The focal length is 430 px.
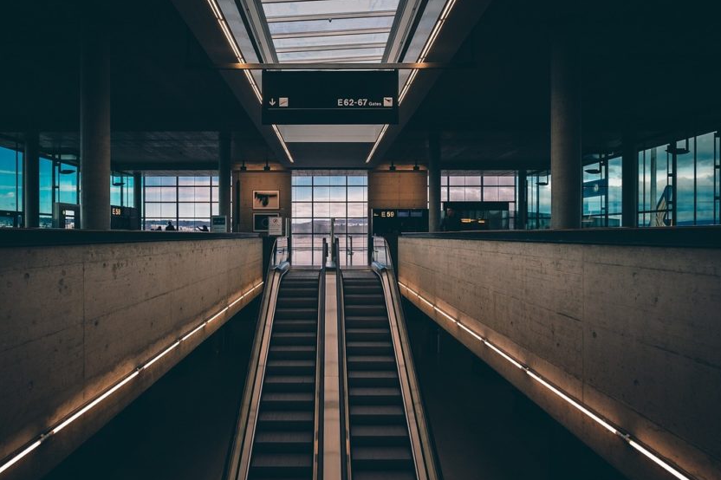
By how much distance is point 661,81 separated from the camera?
12.2 m

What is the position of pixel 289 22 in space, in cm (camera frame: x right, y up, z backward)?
(-161, 491, -935)

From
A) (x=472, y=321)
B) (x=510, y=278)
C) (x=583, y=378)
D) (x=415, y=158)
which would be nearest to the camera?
(x=583, y=378)

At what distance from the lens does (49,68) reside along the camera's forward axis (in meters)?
9.92

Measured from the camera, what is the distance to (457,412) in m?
9.92

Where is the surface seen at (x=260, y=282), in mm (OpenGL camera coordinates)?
(-3722, -1565, -15532)

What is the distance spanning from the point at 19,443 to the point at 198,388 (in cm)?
761

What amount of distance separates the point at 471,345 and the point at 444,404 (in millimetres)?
2862

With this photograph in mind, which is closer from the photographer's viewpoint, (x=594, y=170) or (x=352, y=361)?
(x=352, y=361)

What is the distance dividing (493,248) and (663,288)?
369 cm

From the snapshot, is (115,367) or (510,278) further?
(510,278)

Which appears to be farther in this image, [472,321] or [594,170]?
[594,170]

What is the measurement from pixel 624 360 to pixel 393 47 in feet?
28.5

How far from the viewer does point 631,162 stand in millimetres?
19113

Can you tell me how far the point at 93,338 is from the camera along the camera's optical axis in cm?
453

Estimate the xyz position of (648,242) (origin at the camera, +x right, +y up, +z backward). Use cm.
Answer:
(258, -1, -403)

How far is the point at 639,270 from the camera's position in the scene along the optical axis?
4159 millimetres

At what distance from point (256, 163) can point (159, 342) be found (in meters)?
18.8

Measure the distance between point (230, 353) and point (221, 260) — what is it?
4648mm

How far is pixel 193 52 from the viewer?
9013mm

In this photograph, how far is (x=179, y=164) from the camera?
82.1 feet

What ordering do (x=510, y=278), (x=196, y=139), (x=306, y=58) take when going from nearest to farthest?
1. (x=510, y=278)
2. (x=306, y=58)
3. (x=196, y=139)

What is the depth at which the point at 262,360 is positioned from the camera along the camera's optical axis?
29.9ft
